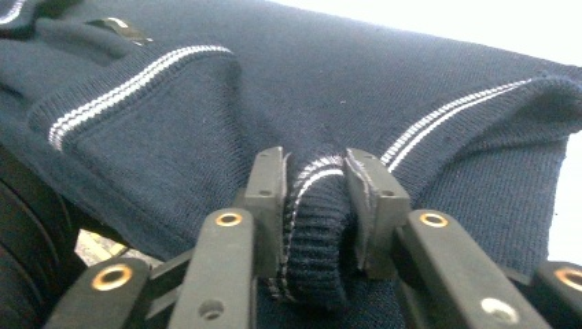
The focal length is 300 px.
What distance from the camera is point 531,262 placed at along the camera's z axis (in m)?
0.09

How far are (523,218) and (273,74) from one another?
13.7 centimetres

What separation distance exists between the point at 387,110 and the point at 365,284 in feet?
0.28

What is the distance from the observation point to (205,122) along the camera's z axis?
0.15 metres

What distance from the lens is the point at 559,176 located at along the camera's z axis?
10.9 centimetres

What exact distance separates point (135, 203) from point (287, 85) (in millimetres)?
100

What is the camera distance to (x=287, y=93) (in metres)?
0.17

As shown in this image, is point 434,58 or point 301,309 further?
point 434,58

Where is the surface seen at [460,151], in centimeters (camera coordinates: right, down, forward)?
(6.5, -0.5, 11.3)

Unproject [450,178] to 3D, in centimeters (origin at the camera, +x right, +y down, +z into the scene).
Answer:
(6.0, 0.6, 11.2)

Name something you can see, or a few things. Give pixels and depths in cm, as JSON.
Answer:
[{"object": "garment", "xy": [309, 88], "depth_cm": 16.7}]

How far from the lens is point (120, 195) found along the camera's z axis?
120 mm

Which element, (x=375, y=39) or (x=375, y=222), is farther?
(x=375, y=39)

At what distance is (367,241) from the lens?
3.19 inches

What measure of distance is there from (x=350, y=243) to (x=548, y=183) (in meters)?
0.08

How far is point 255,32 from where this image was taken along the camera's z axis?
0.20 meters

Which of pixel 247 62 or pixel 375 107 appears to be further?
pixel 247 62

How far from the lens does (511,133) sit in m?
0.12
